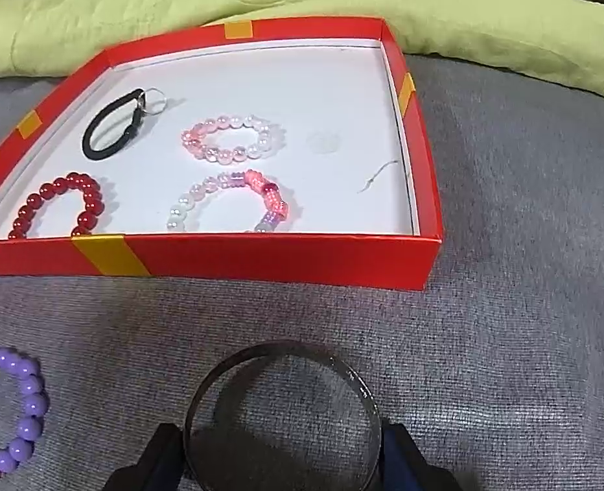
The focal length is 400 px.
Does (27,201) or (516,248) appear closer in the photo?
(516,248)

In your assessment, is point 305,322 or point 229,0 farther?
point 229,0

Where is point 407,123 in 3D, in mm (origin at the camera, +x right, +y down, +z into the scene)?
(57, -68, 205)

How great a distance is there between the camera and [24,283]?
16.6 centimetres

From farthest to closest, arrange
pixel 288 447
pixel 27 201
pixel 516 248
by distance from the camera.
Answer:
1. pixel 27 201
2. pixel 516 248
3. pixel 288 447

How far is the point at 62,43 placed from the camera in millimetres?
310

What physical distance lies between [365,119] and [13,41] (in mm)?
371

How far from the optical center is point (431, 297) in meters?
0.148

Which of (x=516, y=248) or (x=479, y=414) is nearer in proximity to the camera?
(x=479, y=414)

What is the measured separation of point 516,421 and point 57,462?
0.541 feet

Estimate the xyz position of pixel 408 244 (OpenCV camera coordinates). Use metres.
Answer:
(0.036, -0.001, 0.130)

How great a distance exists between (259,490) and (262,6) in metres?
0.364

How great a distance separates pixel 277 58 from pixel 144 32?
0.136 m

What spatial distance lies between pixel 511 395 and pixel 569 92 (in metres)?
0.336

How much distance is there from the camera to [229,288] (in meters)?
0.154

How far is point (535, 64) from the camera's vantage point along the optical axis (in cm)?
29.8

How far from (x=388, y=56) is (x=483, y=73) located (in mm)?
93

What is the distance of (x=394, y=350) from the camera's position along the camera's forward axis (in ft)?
0.438

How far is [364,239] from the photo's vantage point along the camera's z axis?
130mm

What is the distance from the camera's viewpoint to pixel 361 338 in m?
0.137

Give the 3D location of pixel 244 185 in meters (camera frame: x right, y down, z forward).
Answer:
(-0.027, -0.029, 0.186)

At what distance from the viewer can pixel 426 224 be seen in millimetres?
147

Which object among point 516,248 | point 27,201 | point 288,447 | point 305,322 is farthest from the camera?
point 27,201
